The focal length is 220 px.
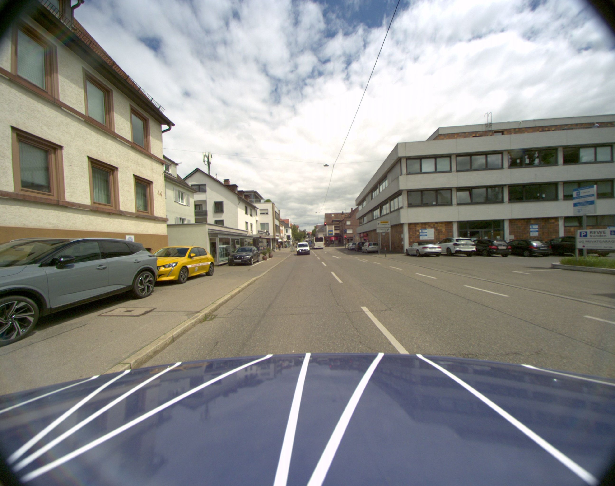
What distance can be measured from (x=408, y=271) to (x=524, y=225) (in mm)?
21464

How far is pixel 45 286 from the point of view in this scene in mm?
3621

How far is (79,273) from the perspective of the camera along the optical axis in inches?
165

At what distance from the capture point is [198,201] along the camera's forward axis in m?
32.7

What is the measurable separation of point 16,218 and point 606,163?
41.3 m

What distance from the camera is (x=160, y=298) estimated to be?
248 inches

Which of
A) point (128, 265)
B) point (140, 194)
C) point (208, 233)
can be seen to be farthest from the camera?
point (208, 233)

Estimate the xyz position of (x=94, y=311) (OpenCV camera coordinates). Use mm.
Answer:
(-5114, 1569, 5143)

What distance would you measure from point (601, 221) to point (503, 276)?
26.4m

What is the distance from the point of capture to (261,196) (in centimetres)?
5560

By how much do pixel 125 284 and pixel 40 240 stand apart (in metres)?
2.86

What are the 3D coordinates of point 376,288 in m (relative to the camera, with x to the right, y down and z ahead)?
(2.34, 1.48, 7.44)

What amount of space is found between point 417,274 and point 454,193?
18.3 meters

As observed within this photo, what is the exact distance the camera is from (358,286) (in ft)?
25.7

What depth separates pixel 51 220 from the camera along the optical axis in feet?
19.6

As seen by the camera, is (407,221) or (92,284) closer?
(92,284)

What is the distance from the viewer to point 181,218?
2244cm

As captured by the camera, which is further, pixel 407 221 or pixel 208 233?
pixel 407 221

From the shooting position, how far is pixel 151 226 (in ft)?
32.2

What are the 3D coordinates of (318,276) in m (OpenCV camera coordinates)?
(0.48, 1.51, 10.65)

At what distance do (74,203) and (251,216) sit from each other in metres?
33.1

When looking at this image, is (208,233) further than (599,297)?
Yes

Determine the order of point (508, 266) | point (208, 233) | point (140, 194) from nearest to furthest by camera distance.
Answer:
point (140, 194)
point (508, 266)
point (208, 233)
